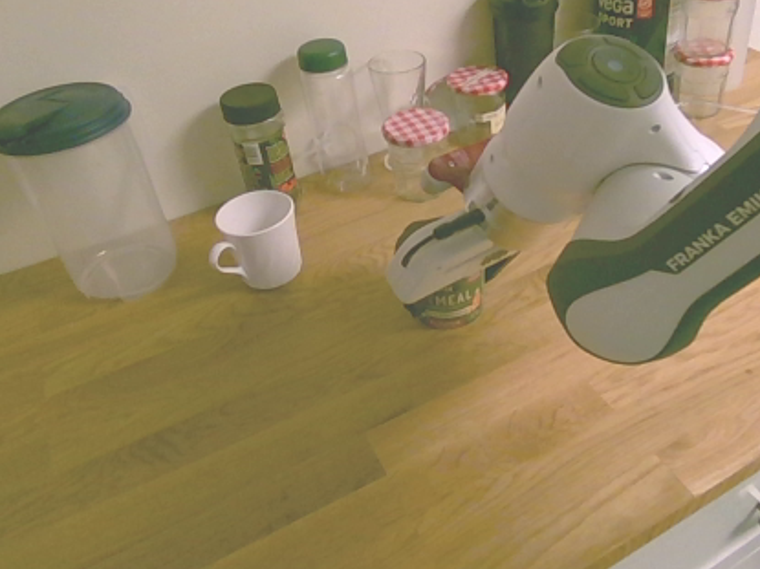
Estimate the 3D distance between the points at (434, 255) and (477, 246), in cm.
3.8
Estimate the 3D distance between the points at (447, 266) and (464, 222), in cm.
3.9
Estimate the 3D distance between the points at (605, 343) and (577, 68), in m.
0.173
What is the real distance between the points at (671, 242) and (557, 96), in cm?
12.7
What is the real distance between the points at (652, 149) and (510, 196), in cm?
11.2
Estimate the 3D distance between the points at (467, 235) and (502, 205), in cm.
4.5
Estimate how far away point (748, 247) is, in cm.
37.3
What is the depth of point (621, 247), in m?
0.411
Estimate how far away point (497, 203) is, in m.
0.544
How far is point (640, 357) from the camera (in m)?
0.448
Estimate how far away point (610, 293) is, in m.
0.424
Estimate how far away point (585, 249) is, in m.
0.433
